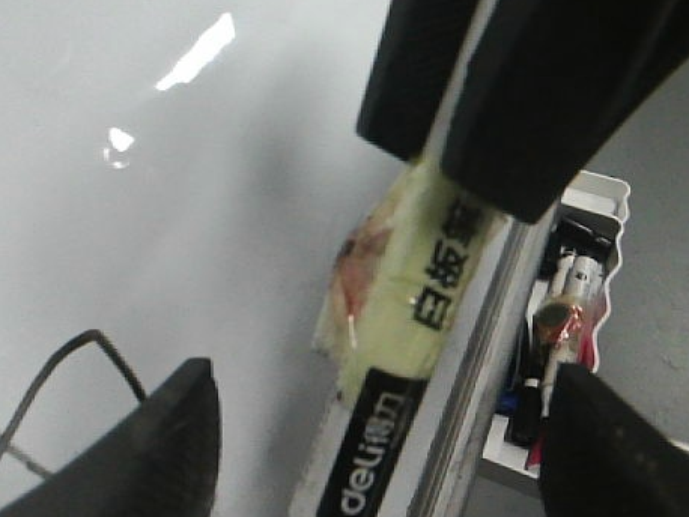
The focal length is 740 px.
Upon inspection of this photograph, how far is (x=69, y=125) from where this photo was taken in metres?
0.18

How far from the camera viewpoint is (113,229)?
0.18 m

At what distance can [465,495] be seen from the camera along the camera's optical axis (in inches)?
9.89

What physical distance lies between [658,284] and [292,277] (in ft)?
3.80

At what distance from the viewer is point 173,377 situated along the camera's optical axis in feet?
0.34

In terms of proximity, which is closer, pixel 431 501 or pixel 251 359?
pixel 251 359

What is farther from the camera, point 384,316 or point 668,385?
point 668,385

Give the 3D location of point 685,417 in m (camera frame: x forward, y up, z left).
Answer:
(1.115, -0.237, -0.510)

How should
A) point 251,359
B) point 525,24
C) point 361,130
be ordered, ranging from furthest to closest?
point 251,359 > point 361,130 > point 525,24

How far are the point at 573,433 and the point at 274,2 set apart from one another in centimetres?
17.6

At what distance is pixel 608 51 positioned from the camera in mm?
100

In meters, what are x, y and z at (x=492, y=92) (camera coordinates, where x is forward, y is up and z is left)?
(0.103, 0.024, -0.021)

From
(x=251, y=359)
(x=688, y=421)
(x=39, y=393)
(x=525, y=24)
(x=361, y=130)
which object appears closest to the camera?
(x=525, y=24)

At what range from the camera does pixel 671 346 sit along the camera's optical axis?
1176 mm

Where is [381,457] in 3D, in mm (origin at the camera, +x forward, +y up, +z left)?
(116, -30, -6)

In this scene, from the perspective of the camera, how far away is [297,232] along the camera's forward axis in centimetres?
22.2

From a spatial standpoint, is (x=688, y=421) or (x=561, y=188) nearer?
(x=561, y=188)

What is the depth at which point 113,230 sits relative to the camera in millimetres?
185

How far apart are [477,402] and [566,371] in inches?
6.05

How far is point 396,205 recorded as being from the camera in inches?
4.60

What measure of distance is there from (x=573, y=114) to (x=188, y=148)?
12.4cm

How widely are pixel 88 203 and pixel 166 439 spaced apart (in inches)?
4.20

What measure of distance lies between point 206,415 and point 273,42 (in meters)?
0.15
